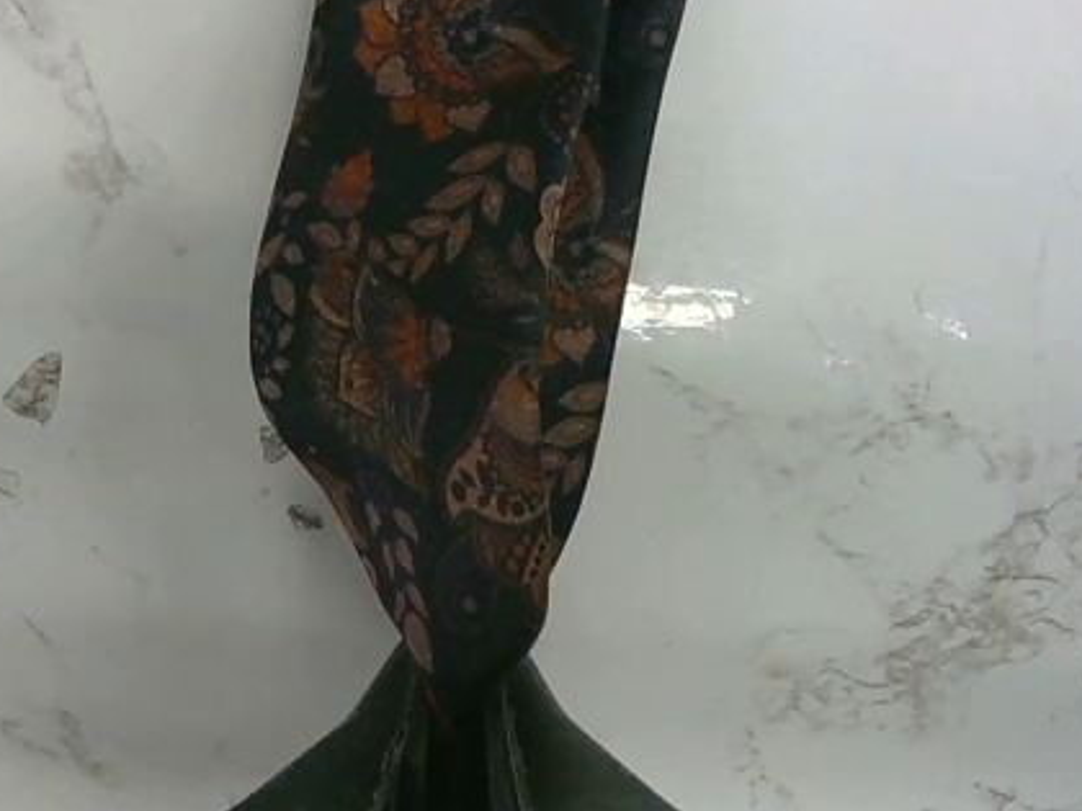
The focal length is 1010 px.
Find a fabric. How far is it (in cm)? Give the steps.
Pixel: (452, 222)
Endpoints: (263, 246), (619, 318)
Size in the image = √((619 − 263)² + (318 − 246)²) = 363 px
True size ≈ 4.4 cm
Distance from the camera = focal length × true size ÷ size in the image = 1010 × 4.4 ÷ 363 = 12.2 cm
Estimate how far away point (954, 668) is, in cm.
15.9
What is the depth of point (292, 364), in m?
0.12
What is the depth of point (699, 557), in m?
0.15
